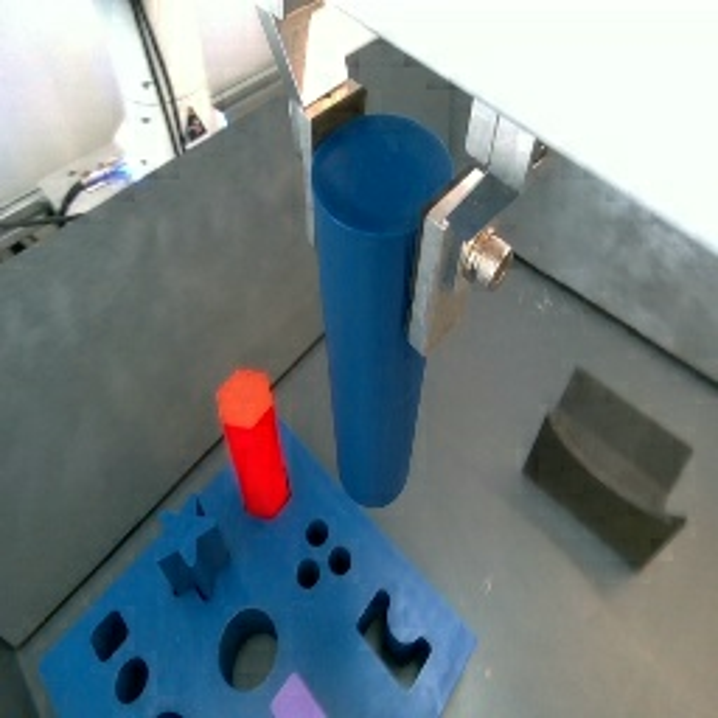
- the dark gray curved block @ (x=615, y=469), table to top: 2.5 inches.
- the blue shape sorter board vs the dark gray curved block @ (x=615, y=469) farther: The dark gray curved block.
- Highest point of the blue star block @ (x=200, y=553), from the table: 3.9 inches.
